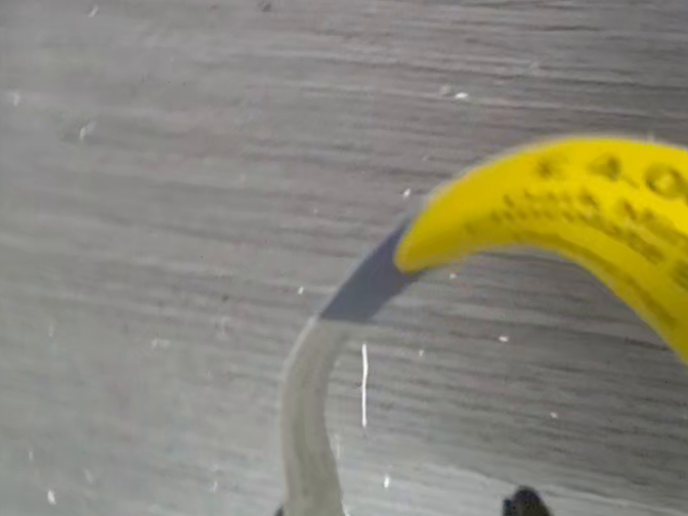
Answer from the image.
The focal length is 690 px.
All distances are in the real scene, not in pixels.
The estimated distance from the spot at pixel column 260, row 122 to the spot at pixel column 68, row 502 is 99 millimetres.
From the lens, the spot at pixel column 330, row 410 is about 168 millimetres away.
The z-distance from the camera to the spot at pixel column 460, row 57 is 155 millimetres.
